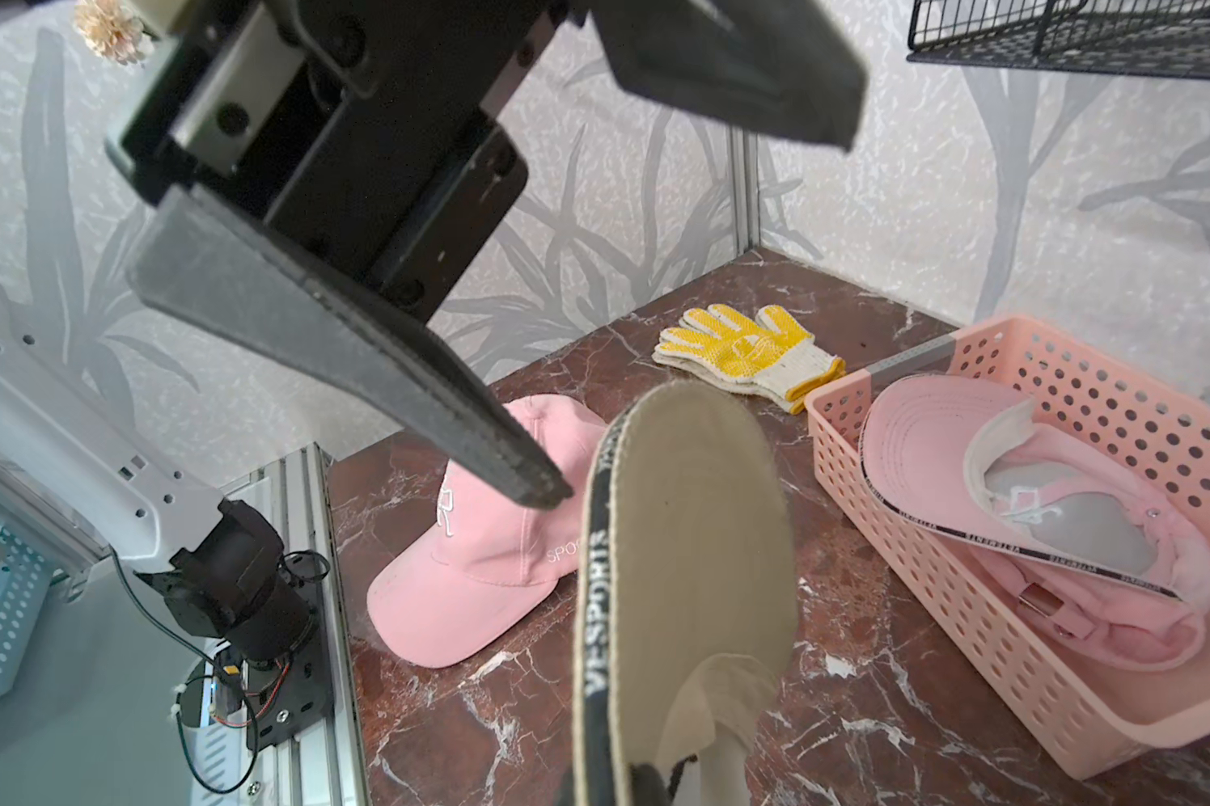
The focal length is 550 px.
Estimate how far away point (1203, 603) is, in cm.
33.4
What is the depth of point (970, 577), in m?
0.32
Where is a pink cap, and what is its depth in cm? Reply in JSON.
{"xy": [497, 553], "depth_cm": 45.7}
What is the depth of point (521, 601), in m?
0.47
